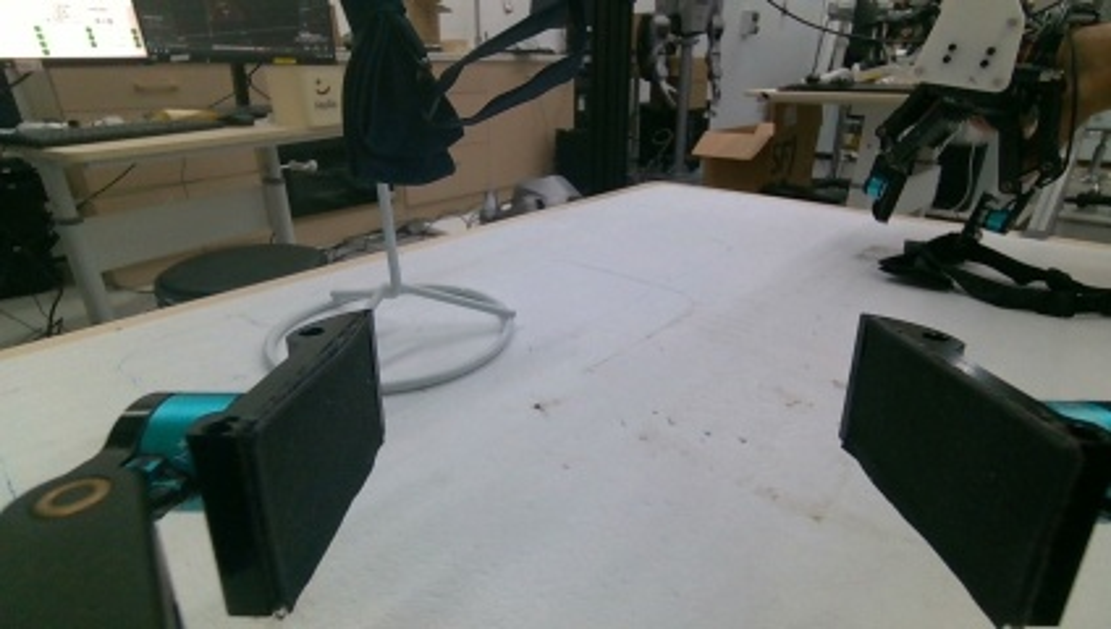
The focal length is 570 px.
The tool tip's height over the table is 3.6 in.
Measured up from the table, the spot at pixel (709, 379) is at 0.0 in.
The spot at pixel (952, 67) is 5.5 in above the table.
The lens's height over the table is 5.7 in.
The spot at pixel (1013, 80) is 5.2 in above the table.
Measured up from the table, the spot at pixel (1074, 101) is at 4.7 in.
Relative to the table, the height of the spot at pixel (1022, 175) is 2.9 in.
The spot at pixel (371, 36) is 6.0 in above the table.
